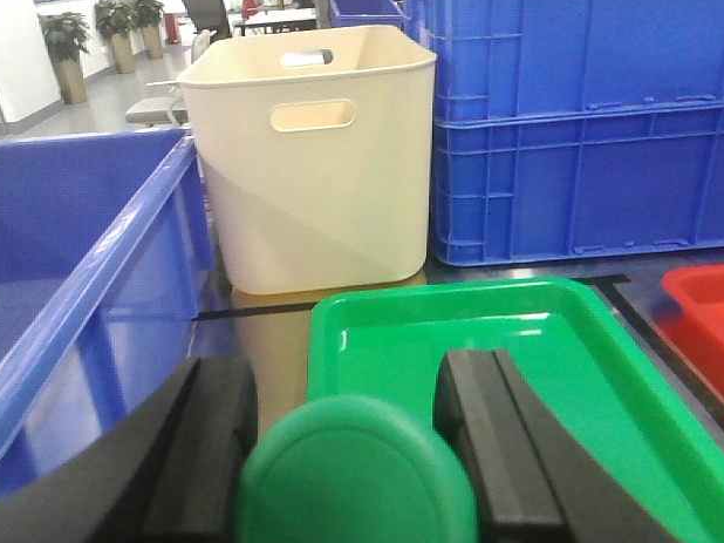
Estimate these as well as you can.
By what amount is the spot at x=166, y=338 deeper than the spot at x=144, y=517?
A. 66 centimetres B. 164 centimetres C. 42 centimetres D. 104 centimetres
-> C
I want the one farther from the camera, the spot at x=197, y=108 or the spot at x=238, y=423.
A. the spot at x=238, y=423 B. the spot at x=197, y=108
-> B
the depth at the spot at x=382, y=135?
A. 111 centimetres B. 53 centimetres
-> B
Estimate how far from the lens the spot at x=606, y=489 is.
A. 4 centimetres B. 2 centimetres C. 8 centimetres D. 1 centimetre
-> C
